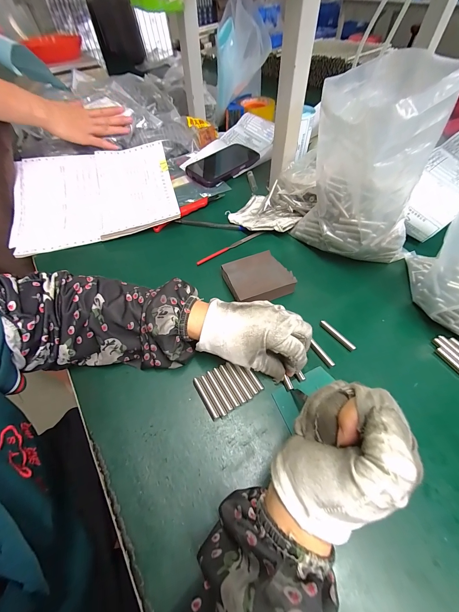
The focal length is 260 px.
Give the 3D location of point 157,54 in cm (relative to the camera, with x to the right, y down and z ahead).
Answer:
(-38.6, -133.2, 133.0)

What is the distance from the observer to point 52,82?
0.709 m

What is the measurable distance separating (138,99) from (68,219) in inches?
16.13

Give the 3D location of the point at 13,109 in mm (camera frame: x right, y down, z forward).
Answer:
(-367, -333, 419)

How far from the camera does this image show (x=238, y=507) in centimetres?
18.5

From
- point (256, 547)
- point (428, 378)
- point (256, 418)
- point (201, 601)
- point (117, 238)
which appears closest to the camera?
point (256, 547)

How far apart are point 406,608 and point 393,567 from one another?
0.020 m

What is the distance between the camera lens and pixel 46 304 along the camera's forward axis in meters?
0.261

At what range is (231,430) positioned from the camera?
25.9 centimetres

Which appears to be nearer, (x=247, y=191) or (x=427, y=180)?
(x=427, y=180)

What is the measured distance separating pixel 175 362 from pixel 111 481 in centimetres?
12.1

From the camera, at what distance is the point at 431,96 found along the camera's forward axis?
22.9 cm

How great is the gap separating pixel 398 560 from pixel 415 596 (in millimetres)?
19

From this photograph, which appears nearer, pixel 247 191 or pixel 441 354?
pixel 441 354

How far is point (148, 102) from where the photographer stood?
0.645m

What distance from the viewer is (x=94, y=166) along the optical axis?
51.3 cm

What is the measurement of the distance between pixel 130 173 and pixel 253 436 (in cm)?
54.2

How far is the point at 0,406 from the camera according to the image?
0.221 meters

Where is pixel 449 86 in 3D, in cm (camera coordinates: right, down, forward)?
(19.3, -19.4, 23.1)

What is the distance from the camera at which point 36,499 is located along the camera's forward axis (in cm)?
20.5

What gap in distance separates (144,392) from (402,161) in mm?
359

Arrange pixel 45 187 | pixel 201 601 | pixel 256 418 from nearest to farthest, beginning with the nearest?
pixel 201 601 → pixel 256 418 → pixel 45 187

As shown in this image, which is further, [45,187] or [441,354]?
[45,187]
